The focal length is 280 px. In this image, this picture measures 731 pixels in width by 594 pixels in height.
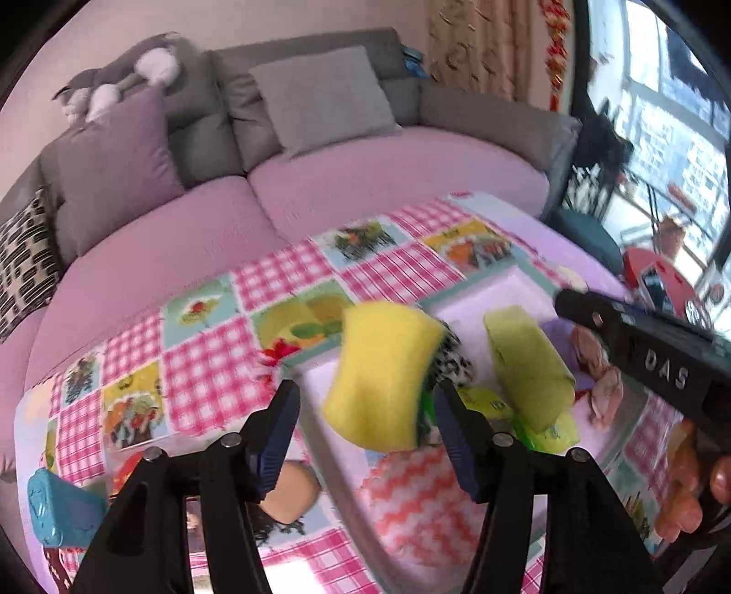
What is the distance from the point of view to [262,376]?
0.239 meters

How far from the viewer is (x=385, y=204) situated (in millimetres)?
478

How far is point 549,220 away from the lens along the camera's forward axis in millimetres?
856

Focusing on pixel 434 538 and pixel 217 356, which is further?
pixel 217 356

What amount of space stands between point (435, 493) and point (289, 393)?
114 millimetres

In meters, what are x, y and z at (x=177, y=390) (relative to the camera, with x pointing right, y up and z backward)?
(-0.204, -0.083, -0.249)

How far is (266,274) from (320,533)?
30.6 cm

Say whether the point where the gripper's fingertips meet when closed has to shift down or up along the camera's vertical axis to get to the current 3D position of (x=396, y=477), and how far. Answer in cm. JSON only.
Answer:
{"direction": "down", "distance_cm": 6.5}

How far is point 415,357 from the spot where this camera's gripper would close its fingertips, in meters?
0.051

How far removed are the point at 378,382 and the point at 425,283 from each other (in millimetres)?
181

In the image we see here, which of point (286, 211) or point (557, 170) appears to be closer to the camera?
point (286, 211)

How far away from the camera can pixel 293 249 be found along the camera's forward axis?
38.5cm

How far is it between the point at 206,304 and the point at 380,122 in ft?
2.520

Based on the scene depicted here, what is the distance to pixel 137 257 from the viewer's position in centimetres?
44.8

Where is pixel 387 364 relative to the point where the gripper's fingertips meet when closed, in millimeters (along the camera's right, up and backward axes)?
(15, 4, -42)

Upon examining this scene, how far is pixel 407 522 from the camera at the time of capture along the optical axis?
0.437 feet

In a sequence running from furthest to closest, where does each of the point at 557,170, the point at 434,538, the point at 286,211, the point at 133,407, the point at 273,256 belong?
1. the point at 557,170
2. the point at 286,211
3. the point at 273,256
4. the point at 133,407
5. the point at 434,538

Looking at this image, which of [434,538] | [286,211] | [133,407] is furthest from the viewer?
[286,211]

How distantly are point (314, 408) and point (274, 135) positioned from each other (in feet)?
2.830

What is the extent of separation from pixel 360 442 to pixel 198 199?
72.2cm

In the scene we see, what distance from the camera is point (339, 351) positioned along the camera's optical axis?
255 millimetres

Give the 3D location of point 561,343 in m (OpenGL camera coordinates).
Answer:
(0.186, -0.027, -0.216)

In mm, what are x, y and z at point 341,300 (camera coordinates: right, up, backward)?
(-26, 15, -319)

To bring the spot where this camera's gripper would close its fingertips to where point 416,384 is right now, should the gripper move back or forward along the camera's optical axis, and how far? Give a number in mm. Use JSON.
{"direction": "forward", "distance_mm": 42}

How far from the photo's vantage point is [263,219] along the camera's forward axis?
1.678ft

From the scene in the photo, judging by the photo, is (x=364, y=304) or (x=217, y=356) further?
(x=217, y=356)

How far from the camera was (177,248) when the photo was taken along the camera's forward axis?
1.472 ft
